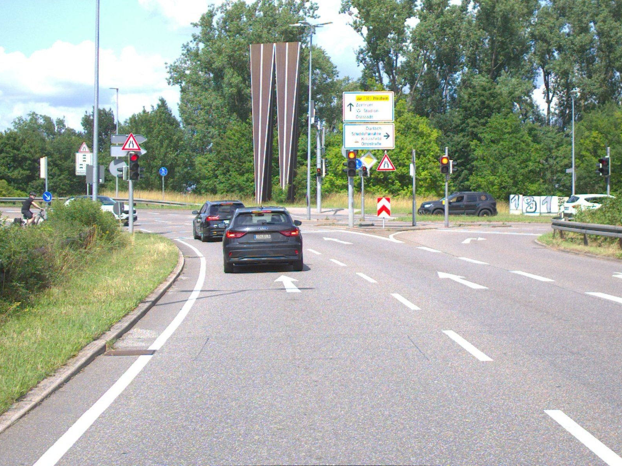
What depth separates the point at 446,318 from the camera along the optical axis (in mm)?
17180

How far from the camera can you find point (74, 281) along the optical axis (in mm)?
21325

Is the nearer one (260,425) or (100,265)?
(260,425)

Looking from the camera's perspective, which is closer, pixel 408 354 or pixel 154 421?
pixel 154 421

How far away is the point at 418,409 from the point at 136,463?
8.97 feet

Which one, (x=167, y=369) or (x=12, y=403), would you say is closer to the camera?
(x=12, y=403)

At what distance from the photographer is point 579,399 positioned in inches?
404

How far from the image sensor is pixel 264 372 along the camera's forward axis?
12.0 meters

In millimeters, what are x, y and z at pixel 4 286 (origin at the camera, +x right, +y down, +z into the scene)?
(-3824, 659, 16651)

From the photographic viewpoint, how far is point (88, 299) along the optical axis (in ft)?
59.9

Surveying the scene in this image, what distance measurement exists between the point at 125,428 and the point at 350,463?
77.4 inches

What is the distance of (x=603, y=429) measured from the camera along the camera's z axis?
8997mm

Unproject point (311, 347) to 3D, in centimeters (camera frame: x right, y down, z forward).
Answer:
(1, 121, 1413)

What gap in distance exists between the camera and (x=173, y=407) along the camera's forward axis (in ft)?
33.0

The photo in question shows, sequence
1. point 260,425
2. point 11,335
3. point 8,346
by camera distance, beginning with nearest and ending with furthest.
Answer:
point 260,425, point 8,346, point 11,335

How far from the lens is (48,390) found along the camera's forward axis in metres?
10.6

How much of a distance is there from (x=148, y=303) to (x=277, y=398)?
846 cm

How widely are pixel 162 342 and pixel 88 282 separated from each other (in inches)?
285

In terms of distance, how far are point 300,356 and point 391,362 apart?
97 centimetres

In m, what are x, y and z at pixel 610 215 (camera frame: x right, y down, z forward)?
(9.50, -0.54, 42.11)

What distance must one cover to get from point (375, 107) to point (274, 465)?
50.4m

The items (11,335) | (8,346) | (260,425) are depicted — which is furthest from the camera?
(11,335)

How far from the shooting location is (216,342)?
1467 centimetres
